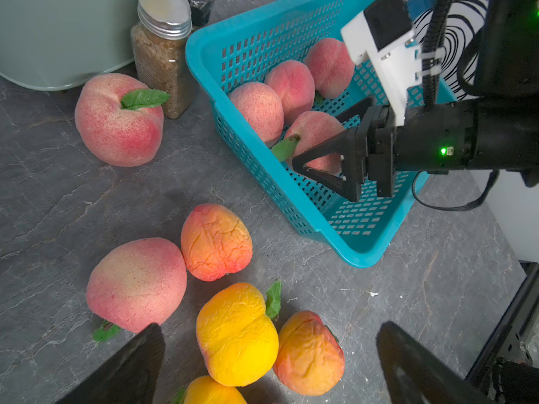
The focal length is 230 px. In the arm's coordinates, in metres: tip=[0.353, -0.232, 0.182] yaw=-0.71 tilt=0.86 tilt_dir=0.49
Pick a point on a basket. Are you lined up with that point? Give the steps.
Basket: at (195, 52)
Where the gripper would land, going straight down: (218, 307)
Gap right in the image ≈ -0.043 m
Gap up in the image ≈ 0.200 m
Image right, in the arm's axes = (cos(yaw), sin(yaw)) = (cos(-0.71), sin(-0.71)) = (0.758, -0.652)
Image up, in the arm's axes = (-sin(yaw), cos(yaw)) = (0.652, 0.758)
Move = gap right * image right + gap up * image up = -0.043 * (0.758, -0.652) + 0.200 * (0.652, 0.758) = (0.098, 0.180) m
Target = tip + move = (0.353, -0.232) + (0.098, 0.180) = (0.451, -0.052) m
Length of the move = sqrt(0.098^2 + 0.180^2) = 0.205 m
Lined up (within 0.02 m)? 0.205 >= 0.02, so no
